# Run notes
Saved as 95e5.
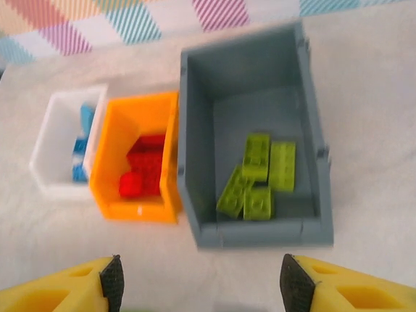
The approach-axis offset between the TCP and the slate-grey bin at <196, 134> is 28 cm.
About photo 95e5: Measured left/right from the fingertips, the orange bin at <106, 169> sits 14 cm left.
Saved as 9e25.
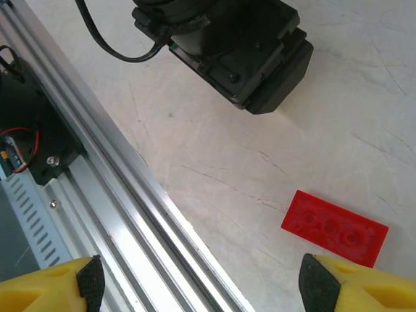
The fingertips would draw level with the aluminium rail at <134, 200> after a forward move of 18 cm.
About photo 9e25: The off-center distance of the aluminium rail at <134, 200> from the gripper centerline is 7 cm left.
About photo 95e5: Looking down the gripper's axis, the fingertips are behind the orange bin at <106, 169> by 30 cm.
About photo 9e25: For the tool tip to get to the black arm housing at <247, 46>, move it 3 cm right, 6 cm up and 11 cm forward.
